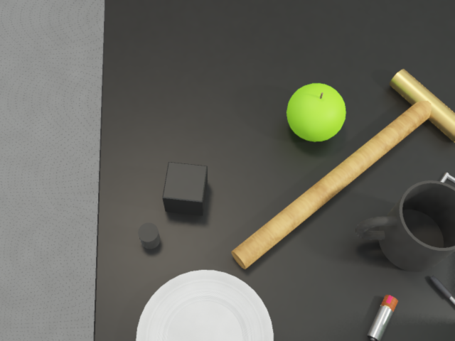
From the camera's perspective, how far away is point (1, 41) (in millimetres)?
1618

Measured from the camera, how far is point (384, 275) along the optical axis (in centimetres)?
62.5

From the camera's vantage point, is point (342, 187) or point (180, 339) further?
point (342, 187)

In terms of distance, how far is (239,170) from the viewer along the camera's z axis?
26.63 inches

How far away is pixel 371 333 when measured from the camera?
23.05 inches

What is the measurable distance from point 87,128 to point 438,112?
1034 millimetres

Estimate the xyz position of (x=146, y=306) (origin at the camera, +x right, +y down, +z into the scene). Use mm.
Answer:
(-85, 144, 589)

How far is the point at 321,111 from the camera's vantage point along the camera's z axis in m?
0.64

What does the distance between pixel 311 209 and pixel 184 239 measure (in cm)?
14.8

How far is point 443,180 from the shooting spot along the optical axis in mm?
672

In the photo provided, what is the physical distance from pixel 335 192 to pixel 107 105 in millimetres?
305

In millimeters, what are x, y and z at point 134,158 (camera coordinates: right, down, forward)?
(-113, -14, 680)

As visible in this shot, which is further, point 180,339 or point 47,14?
point 47,14

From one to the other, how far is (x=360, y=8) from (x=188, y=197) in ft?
1.27

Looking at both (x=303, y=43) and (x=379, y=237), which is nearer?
(x=379, y=237)

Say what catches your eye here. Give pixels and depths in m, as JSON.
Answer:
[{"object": "battery", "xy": [382, 318], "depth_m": 0.591}]

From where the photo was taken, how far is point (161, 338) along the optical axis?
0.58m

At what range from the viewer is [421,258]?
58.5 centimetres
